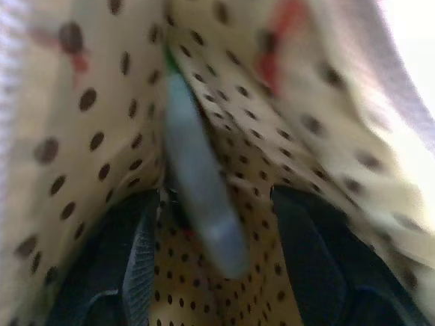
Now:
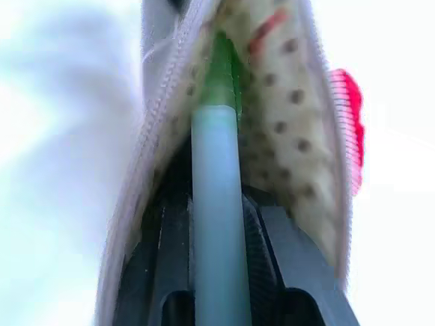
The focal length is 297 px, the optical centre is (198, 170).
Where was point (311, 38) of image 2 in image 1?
moved
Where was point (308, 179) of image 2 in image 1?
moved
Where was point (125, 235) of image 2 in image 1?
moved
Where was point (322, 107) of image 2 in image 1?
moved
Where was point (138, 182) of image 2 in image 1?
moved
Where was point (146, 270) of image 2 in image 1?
on the gripper
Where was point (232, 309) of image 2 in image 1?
moved
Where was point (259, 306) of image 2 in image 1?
on the gripper
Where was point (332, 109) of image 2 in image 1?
moved
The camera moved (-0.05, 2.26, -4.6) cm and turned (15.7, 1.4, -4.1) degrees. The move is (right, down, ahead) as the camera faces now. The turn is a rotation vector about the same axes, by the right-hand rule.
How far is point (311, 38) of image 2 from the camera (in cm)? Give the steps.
Match in image 1: it moved, so can't triangulate
Depth ≈ 6.4 cm
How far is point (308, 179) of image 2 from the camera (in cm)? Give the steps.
Match in image 1: it moved, so can't triangulate
Depth ≈ 7.4 cm
